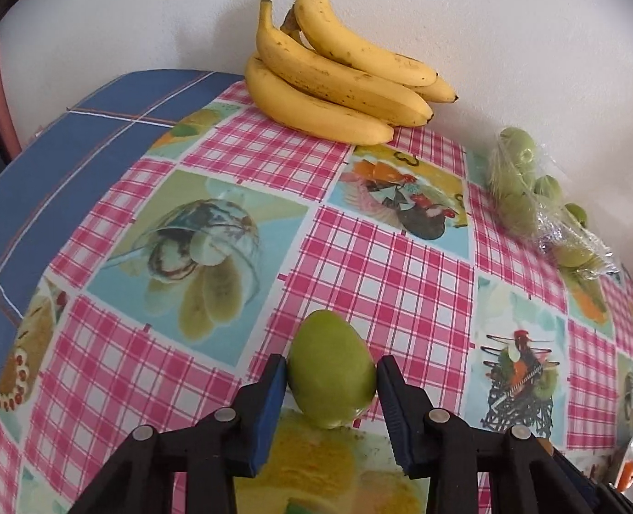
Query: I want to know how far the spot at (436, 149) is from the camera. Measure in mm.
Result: Maybe 287mm.
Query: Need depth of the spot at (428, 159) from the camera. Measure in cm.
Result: Close to 27cm.
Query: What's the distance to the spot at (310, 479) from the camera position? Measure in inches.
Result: Estimated at 4in.
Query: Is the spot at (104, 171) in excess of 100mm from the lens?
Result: yes
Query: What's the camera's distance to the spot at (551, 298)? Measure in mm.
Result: The camera is 192mm from the spot at (551, 298).
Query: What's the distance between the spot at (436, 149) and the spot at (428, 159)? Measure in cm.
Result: Close to 3cm.
